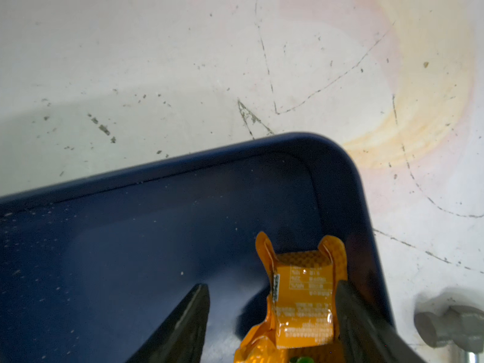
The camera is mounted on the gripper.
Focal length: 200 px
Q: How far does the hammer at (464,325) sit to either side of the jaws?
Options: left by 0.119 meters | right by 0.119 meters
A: right by 0.119 meters
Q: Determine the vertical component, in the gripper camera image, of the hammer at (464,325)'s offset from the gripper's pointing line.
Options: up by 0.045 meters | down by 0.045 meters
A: down by 0.045 meters
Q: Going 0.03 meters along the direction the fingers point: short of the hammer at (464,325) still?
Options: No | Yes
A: No
